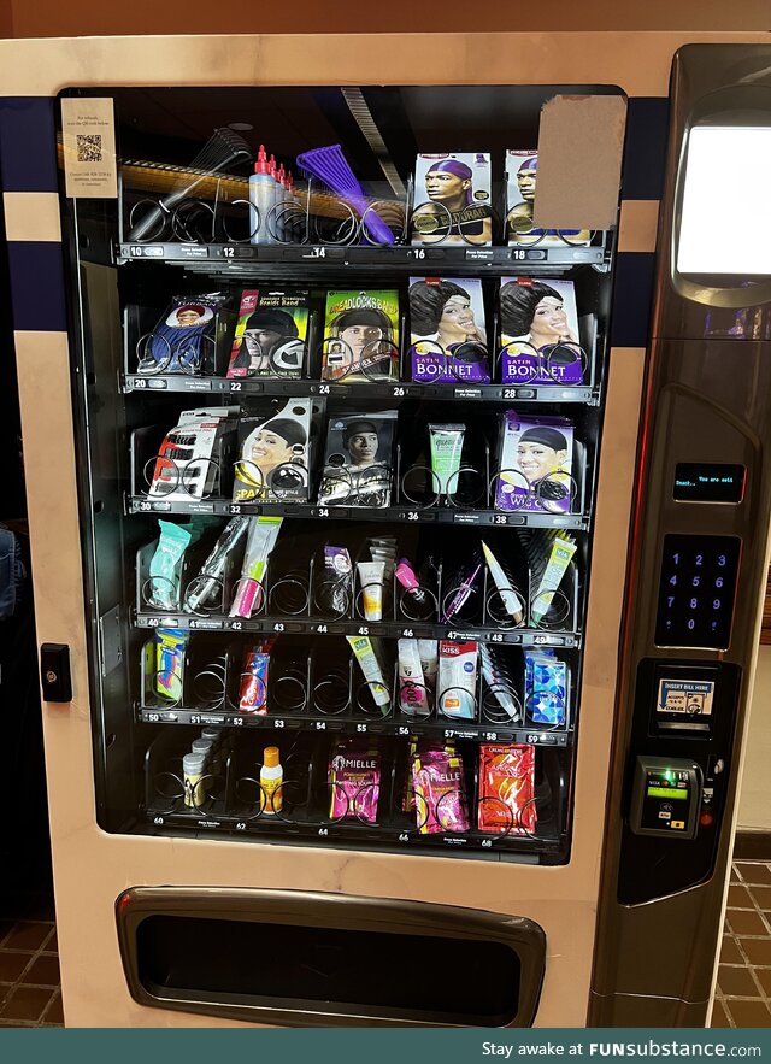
**Question:** I wonder if the plastic applicator bottle at (262, 197) is further away from the camera than pixel (686, 66).
**Answer:** yep

**Question:** As seen in the photo, which lies farther from the camera: the hair product tube at (255, 563) or pixel (736, 228)?
**Answer:** the hair product tube at (255, 563)

**Question:** Distance from the purple comb at (343, 186) to the plastic applicator bottle at (262, 197)?
**Answer:** 0.14 metres

**Question:** distance from camera to the purple comb?
**Answer:** 1.62 metres

**Question:** Could you estimate how far pixel (56, 527) is from the camera?
**Answer:** 1.57 metres

